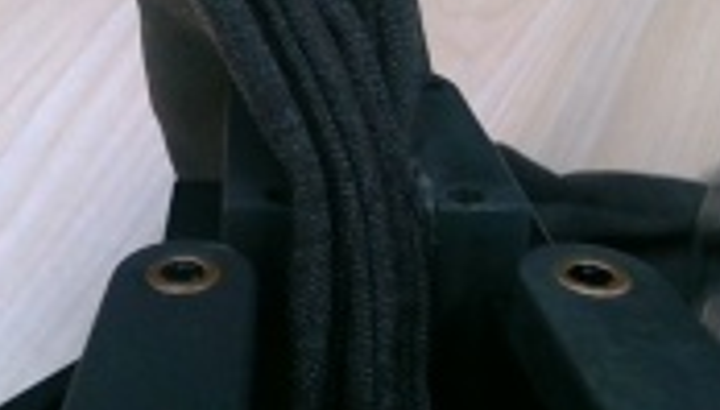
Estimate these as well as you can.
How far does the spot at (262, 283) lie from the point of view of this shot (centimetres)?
8.6 centimetres
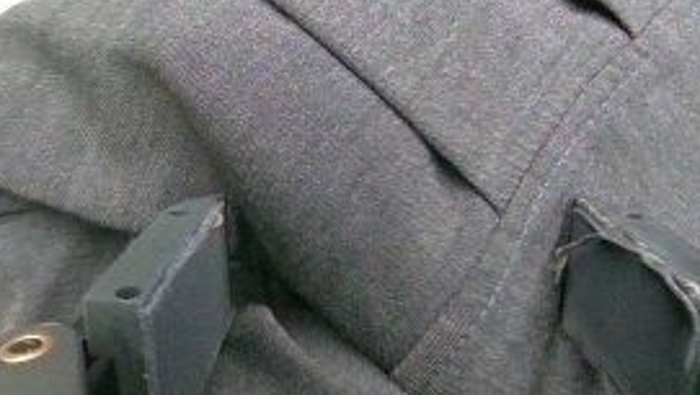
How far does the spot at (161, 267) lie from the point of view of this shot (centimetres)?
7.3 centimetres
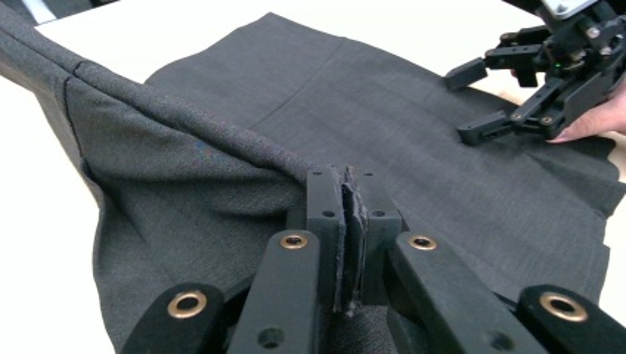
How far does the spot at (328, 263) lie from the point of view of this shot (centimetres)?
8.5 centimetres
